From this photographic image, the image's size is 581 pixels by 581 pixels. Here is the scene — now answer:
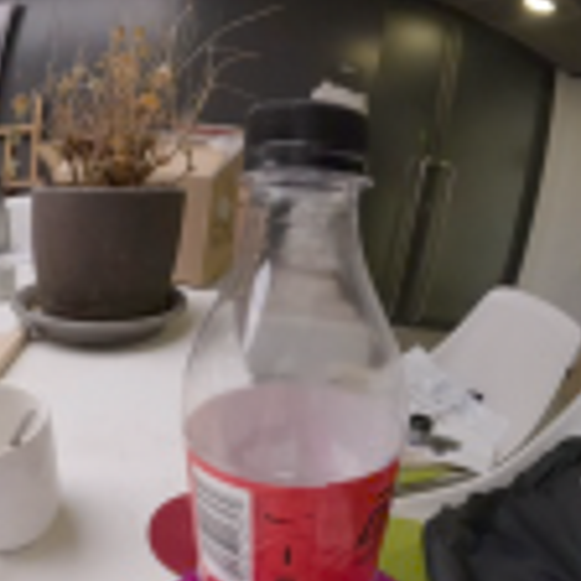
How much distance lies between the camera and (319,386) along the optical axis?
0.078 metres

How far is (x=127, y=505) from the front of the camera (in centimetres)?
28.8

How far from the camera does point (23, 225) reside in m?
1.806

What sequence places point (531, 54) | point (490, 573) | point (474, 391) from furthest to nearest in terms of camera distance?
point (531, 54) > point (474, 391) > point (490, 573)

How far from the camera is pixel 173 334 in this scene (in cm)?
62.7

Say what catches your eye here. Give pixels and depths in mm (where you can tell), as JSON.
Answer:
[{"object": "black bag", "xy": [562, 547], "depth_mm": 467}, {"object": "clear bottle", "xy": [298, 464]}, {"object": "white tabletop", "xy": [70, 516], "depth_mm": 264}, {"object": "red label", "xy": [293, 500], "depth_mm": 76}, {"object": "black cap", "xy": [313, 137], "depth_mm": 80}]

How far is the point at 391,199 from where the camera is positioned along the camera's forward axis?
3175mm

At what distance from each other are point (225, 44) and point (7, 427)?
2.708 metres

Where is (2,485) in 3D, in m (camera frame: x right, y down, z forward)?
(-0.162, 0.098, 0.197)

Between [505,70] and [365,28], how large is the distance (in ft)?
4.314

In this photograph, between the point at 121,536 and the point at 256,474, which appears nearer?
the point at 256,474

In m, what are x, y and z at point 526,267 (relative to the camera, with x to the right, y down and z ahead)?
(2.047, -0.298, 3.601)

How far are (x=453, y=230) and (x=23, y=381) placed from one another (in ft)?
11.110

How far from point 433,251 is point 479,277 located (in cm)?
54.7

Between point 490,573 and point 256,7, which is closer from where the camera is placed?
point 490,573

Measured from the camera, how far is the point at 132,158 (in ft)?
1.889

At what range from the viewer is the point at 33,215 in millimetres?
539

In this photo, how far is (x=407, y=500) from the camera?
75.2 centimetres
